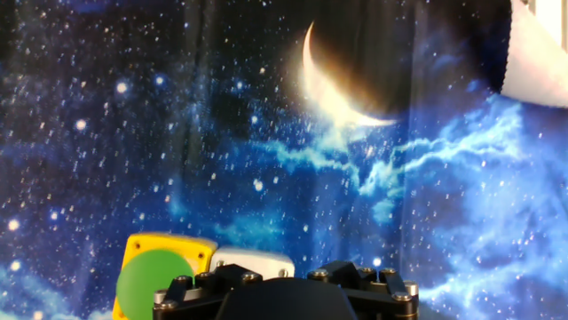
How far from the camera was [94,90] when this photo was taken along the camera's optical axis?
0.41 m

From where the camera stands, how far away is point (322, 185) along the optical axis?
420 millimetres

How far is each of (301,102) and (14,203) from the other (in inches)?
11.87

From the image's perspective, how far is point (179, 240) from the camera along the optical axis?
1.119 feet

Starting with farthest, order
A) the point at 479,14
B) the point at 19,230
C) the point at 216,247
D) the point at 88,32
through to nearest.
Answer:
1. the point at 479,14
2. the point at 88,32
3. the point at 19,230
4. the point at 216,247

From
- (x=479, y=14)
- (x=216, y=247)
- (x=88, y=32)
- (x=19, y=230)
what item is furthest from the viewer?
(x=479, y=14)

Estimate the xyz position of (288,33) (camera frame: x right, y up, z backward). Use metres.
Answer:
(0.001, 0.143, -0.433)

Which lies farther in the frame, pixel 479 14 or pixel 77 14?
pixel 479 14

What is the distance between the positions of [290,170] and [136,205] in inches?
6.27

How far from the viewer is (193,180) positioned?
0.41 m

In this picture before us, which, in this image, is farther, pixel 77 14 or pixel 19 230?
pixel 77 14

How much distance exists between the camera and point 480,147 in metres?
0.44

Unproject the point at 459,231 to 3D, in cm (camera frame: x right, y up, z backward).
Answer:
(18.2, -7.0, -42.7)

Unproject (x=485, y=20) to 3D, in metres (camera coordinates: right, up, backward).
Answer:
(0.222, 0.164, -0.452)

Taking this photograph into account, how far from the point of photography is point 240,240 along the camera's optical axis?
0.41 metres

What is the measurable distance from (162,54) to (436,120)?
300 mm

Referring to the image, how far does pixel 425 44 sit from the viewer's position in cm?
44.4

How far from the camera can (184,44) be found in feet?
1.39

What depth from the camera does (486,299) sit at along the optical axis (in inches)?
16.65

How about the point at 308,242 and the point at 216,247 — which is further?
the point at 308,242

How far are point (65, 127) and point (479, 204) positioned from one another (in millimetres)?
437

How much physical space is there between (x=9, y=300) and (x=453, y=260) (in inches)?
17.44

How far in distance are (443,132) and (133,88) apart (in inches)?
13.03
